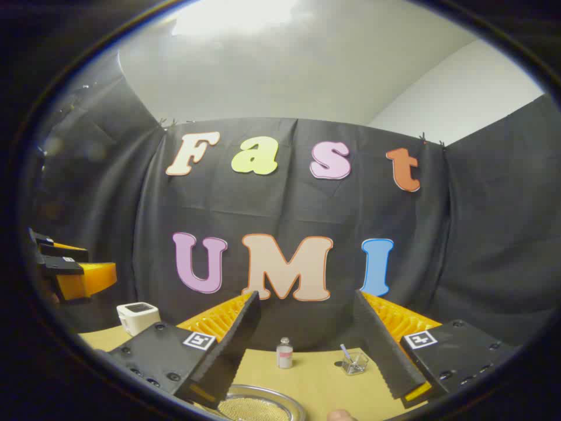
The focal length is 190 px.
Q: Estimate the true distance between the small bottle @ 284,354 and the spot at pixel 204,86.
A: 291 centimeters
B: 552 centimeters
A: A
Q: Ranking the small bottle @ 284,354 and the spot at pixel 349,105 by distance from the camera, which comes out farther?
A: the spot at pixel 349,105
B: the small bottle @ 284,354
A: A
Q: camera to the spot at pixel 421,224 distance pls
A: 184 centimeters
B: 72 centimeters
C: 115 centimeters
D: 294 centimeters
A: B
